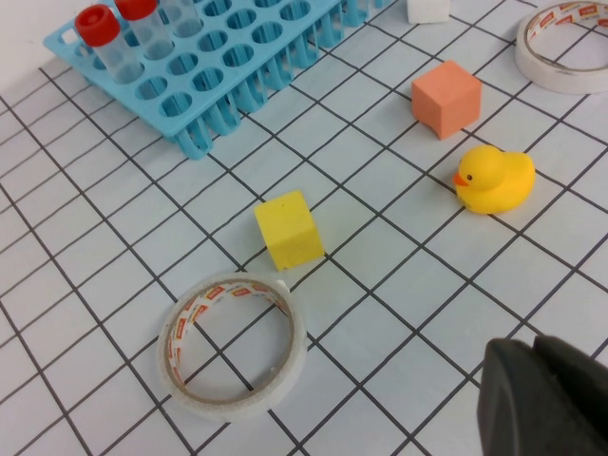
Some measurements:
What's the actual width across the tape roll seen at 243,287?
I'd put it at 3.5 inches.
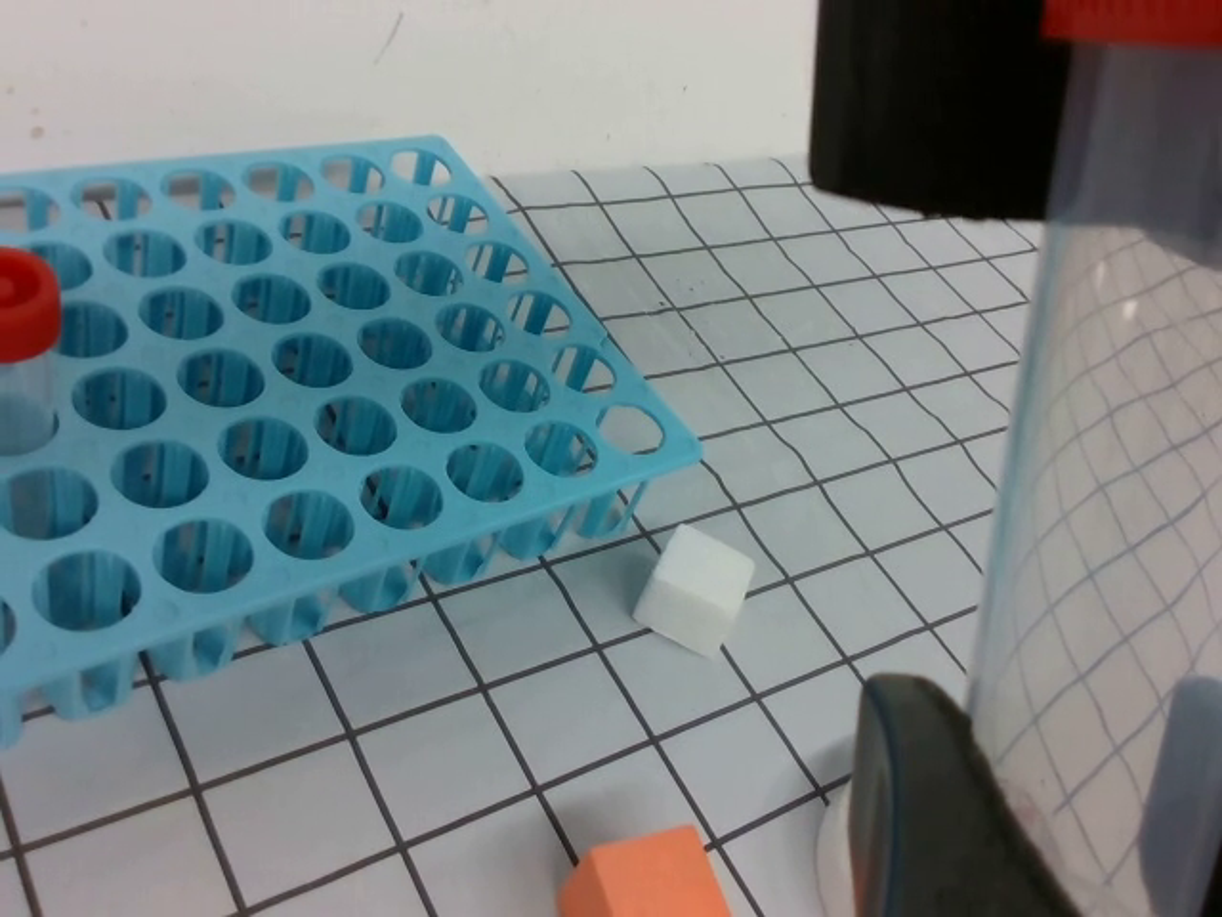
What's the actual width across the white block?
I'd put it at 1.4 inches.
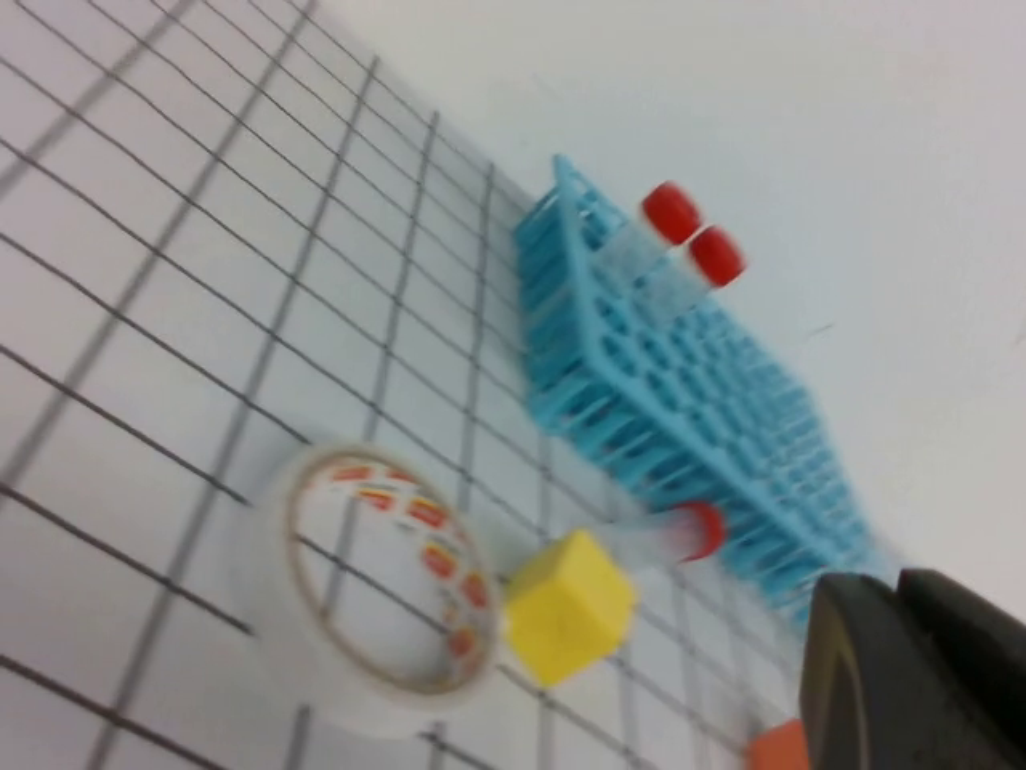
What's the actual width across the red cap seen at 670,212?
I'd put it at 1.1 inches.
